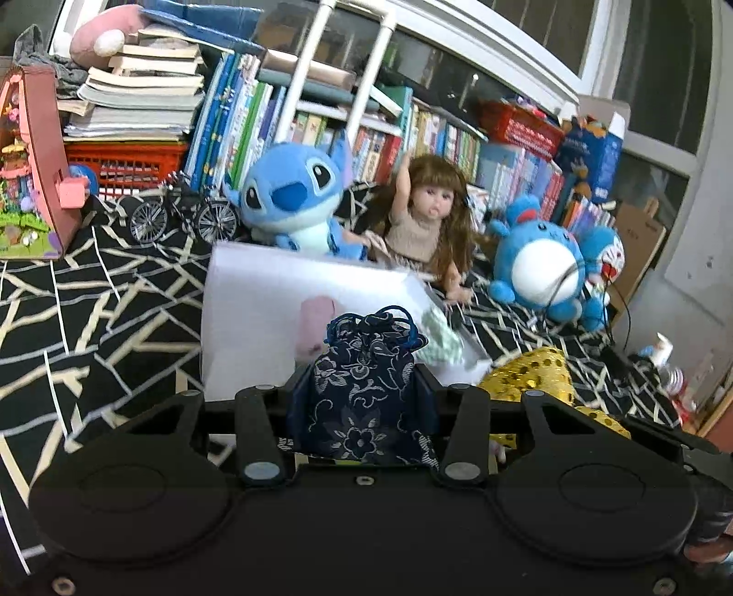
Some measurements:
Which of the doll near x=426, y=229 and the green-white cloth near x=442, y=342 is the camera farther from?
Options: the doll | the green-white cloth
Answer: the doll
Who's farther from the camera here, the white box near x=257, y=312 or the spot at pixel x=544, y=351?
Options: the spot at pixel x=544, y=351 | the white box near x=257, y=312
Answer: the white box near x=257, y=312
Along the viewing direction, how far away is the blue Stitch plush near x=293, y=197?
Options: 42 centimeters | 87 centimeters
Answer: 42 centimeters
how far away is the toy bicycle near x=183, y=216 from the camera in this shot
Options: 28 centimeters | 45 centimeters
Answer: 45 centimeters
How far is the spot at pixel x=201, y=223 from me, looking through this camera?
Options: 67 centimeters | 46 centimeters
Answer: 46 centimeters
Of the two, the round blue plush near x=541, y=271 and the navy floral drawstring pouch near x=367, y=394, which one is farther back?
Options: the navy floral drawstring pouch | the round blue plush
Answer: the round blue plush
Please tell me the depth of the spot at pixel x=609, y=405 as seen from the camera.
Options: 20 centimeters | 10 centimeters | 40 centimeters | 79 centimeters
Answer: 40 centimeters
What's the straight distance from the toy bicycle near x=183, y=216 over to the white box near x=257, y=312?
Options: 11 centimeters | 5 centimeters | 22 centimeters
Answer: 22 centimeters
